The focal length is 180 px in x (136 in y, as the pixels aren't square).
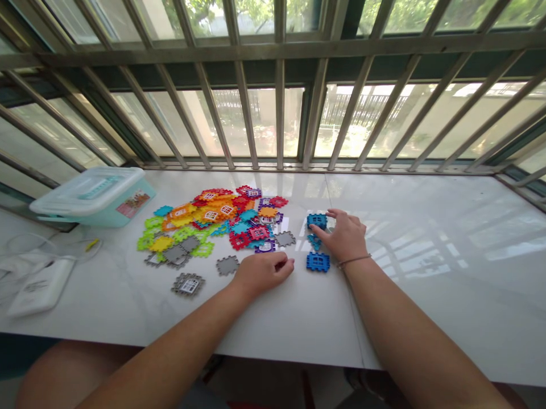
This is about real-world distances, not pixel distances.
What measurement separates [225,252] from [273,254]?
0.14 metres

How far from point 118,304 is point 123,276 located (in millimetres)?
77

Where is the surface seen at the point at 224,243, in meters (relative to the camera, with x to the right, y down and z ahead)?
(-0.129, 0.140, 0.466)

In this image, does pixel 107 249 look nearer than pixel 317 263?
No

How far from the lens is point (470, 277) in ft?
2.60

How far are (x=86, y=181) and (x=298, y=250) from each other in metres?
0.68

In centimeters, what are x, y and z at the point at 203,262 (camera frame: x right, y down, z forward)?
(-17.0, 19.0, 43.0)

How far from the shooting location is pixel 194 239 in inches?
18.56

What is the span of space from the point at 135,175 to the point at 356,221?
2.113 ft

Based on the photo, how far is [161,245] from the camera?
45.9cm

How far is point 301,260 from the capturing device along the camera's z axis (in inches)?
16.68

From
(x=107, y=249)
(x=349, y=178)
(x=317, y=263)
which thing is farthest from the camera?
(x=349, y=178)

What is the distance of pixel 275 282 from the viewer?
340mm

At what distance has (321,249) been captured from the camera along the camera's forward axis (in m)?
0.44

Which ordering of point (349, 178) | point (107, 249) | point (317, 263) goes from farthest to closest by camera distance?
1. point (349, 178)
2. point (107, 249)
3. point (317, 263)

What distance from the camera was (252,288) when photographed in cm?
32.3

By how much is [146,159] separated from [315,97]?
716 mm

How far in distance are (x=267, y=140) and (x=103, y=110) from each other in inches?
151.76

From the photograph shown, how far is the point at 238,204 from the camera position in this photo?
0.56 meters

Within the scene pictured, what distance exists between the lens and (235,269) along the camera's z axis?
1.353ft

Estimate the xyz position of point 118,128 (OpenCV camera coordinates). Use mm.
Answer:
(-561, -364, 650)
